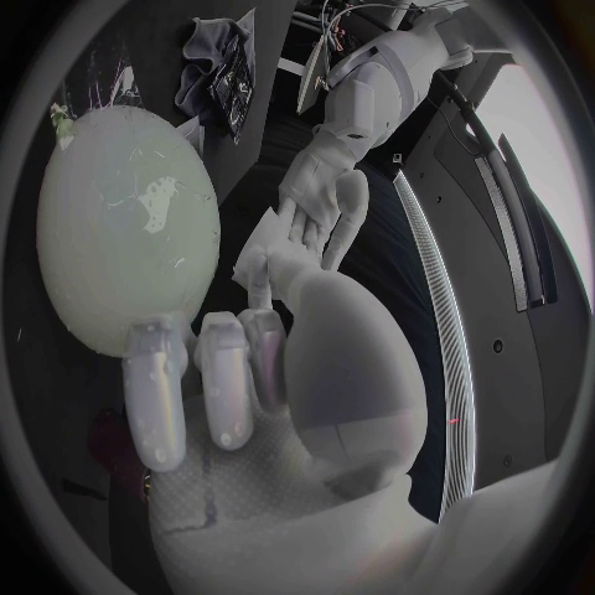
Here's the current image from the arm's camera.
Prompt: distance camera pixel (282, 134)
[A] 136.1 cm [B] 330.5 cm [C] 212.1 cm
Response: [A]

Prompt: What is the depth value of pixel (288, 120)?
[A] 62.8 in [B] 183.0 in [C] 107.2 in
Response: [A]

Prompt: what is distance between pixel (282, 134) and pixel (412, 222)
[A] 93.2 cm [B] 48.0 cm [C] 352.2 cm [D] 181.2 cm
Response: [D]

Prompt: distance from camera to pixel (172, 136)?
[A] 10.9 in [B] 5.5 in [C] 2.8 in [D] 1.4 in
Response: [C]

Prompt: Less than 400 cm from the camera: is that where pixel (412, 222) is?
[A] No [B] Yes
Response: [B]

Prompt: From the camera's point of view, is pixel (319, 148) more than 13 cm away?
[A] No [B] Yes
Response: [B]

